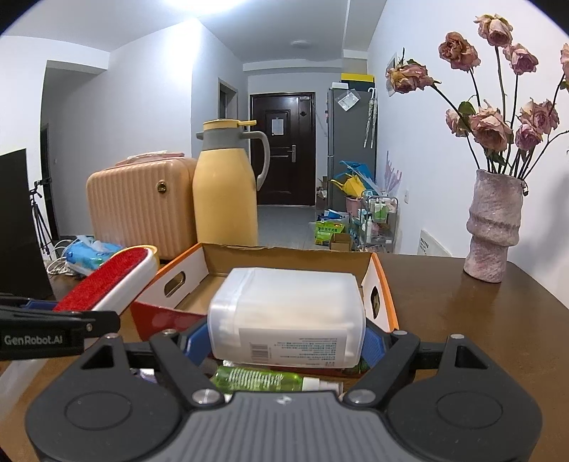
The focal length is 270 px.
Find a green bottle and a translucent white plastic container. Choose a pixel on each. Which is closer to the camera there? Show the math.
Green bottle: pixel (260, 379), depth ~ 23.9 cm
Translucent white plastic container: pixel (288, 316), depth ~ 11.9 cm
Compare the depths: 11.9 < 23.9
Closer to the camera: translucent white plastic container
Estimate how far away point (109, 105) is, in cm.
238.2
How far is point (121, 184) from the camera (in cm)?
50.9
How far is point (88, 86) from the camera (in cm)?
228.4
